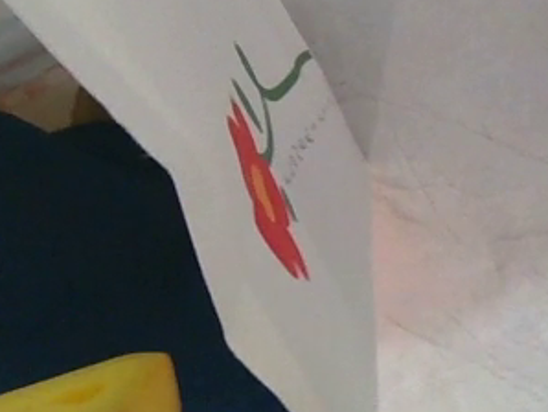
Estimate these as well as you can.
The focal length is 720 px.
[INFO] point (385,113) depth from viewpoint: 347 millimeters
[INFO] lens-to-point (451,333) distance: 341 millimeters
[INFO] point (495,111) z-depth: 332 millimeters
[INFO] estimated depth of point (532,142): 327 millimeters
